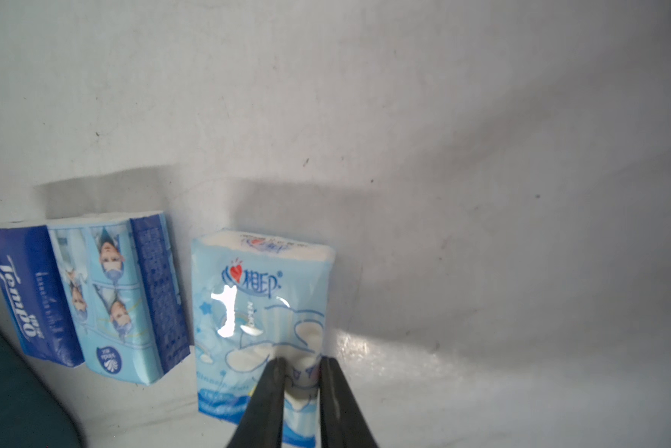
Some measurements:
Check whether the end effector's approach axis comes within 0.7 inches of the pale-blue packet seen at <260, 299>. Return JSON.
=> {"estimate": false}
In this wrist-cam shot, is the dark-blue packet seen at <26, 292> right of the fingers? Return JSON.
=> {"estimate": false}
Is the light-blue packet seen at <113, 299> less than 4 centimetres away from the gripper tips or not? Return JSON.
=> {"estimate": false}
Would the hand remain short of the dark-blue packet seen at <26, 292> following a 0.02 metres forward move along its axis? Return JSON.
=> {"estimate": true}
